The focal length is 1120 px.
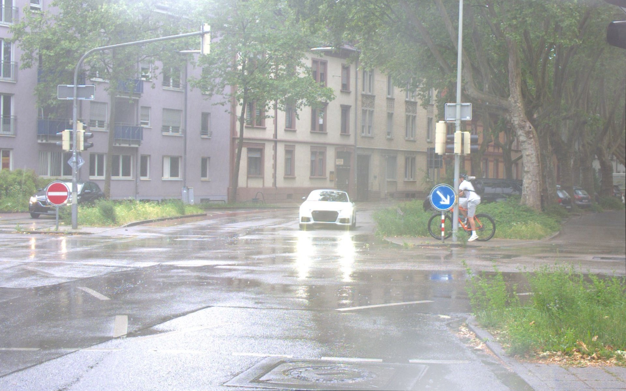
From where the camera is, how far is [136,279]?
30226 mm

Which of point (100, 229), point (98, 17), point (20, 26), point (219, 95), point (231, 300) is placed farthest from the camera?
point (219, 95)

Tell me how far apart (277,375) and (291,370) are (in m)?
0.21

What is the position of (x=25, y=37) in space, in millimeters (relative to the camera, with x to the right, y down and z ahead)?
(-13404, -7193, 52510)

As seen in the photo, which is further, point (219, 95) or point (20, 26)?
point (219, 95)

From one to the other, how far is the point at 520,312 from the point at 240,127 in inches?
2467

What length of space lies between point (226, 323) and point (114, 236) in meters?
19.5

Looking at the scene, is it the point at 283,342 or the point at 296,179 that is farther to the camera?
the point at 296,179

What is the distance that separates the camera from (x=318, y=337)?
10472 mm

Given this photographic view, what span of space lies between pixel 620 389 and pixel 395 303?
19453 millimetres

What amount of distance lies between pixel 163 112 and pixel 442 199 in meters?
40.8

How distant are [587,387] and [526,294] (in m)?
3.60

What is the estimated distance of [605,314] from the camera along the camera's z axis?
35.8 feet

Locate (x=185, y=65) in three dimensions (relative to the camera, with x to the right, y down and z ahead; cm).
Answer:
(-631, -625, 5595)

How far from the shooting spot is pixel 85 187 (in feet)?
106

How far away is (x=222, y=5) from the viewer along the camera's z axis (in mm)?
65999

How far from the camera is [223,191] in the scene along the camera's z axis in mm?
71587

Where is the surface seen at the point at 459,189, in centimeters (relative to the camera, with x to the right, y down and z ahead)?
(367, -5, 2757)

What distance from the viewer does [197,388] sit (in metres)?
7.87

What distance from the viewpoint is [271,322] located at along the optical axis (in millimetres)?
11300

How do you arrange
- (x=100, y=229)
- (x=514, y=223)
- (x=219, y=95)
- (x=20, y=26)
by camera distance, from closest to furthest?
(x=100, y=229) < (x=514, y=223) < (x=20, y=26) < (x=219, y=95)

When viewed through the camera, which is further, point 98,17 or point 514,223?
point 98,17

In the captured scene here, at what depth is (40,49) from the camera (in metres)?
54.7
